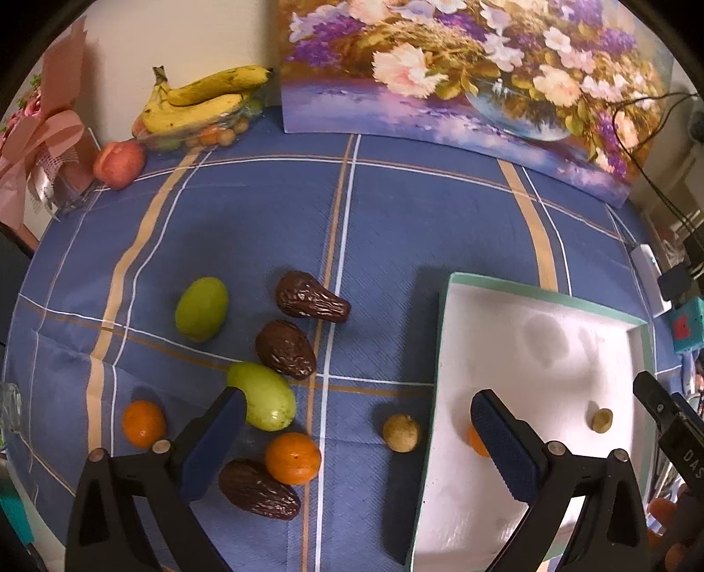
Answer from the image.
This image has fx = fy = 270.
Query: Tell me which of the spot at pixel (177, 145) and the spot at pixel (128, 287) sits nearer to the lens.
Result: spot at pixel (128, 287)
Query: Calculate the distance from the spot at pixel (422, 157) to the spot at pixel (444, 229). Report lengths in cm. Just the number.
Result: 11.5
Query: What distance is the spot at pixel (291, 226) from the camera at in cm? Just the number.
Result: 23.0
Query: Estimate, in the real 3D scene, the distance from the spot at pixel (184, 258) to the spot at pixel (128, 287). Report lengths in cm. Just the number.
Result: 7.5
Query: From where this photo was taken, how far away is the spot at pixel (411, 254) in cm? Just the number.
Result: 22.3
